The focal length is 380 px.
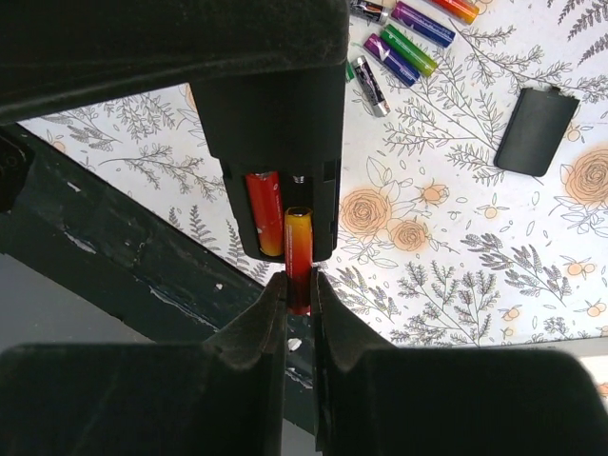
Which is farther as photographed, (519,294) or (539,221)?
(519,294)

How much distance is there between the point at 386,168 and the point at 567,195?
13.8 centimetres

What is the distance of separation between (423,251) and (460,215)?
0.041 metres

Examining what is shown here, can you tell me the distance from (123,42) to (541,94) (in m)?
0.272

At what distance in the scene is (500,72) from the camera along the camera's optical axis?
0.253m

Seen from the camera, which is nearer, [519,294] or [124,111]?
[124,111]

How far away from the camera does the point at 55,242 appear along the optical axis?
33.5 centimetres

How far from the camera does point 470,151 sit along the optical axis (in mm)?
274

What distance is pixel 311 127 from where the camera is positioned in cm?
9.6

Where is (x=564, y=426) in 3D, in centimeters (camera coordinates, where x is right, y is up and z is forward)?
(2.1, -1.6, 2.9)

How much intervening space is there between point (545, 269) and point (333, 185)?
0.272m

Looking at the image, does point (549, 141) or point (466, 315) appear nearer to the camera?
point (549, 141)

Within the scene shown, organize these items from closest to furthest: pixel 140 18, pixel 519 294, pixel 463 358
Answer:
pixel 463 358
pixel 140 18
pixel 519 294

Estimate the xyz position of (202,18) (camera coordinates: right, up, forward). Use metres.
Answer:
(-0.019, 0.038, 0.068)

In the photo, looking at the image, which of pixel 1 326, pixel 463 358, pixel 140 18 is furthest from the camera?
pixel 1 326

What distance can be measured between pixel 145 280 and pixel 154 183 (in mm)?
96

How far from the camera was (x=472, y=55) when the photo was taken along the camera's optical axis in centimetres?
25.1

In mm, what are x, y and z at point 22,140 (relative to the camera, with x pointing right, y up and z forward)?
(-230, 71, 302)

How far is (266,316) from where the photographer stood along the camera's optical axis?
0.096 metres

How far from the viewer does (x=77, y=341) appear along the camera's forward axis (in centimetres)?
37.9

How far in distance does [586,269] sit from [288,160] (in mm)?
312

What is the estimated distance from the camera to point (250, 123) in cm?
9.5

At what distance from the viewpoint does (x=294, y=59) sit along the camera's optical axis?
7.4 cm
